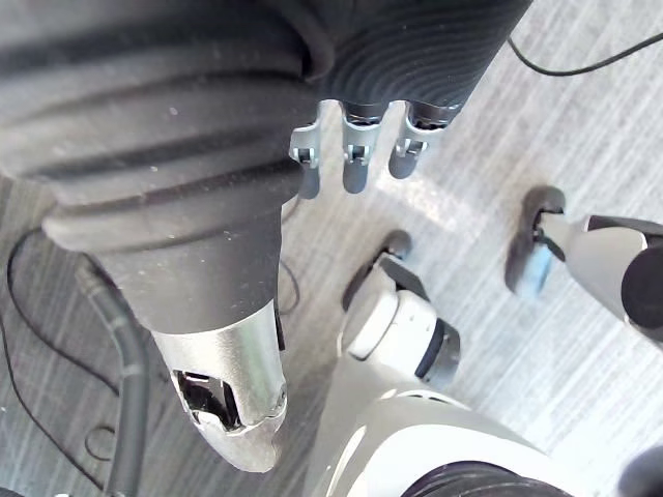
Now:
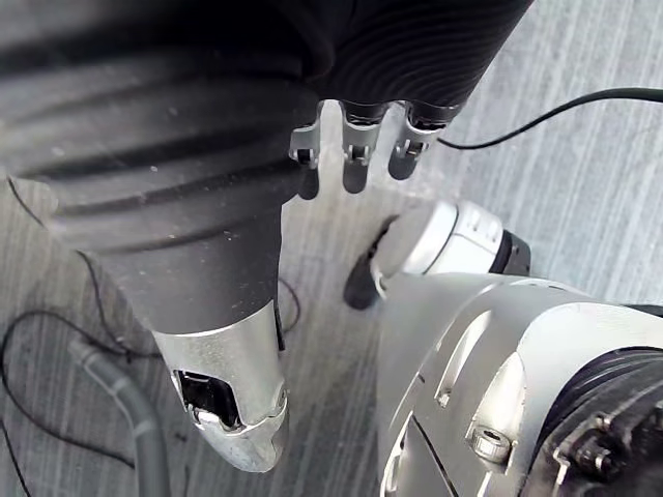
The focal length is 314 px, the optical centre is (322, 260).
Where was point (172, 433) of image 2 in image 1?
[156, 372]
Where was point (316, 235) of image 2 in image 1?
[332, 233]
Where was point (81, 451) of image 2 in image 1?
[70, 365]
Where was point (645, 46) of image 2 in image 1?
out of view
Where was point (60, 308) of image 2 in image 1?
hidden
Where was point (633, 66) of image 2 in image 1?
out of view
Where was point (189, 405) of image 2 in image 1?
on the gripper
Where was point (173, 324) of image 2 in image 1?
on the gripper
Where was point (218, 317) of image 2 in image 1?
on the gripper
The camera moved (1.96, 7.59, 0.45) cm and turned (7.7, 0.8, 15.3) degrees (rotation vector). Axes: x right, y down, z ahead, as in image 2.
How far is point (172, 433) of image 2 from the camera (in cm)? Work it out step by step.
Same point in image 1: (156, 372)
Lens distortion: small
Without the rotation = (156, 372) rotated by (-7.7, -0.8, -15.3) degrees = (183, 468)
Disparity in y = 468 − 433 = 35 px
Pixels from centre = 468 − 260 = 208 px
Depth = (focal length × move down − pixels from centre × move ahead) ÷ disparity = (314 × 7.59 − 208 × 0.45) ÷ 35 = (2383.26 − 93.6) ÷ 35 = 2289.66 ÷ 35 = 65.4 cm
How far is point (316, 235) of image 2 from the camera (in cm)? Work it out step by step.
Same point in image 1: (332, 233)
Lens distortion: small
Without the rotation = (332, 233) rotated by (-7.7, -0.8, -15.3) degrees = (326, 274)
Disparity in y = 274 − 235 = 39 px
Pixels from centre = 274 − 260 = 14 px
Depth = (focal length × move down − pixels from centre × move ahead) ÷ disparity = (314 × 7.59 − 14 × 0.45) ÷ 39 = (2383.26 − 6.3) ÷ 39 = 2376.96 ÷ 39 = 60.9 cm
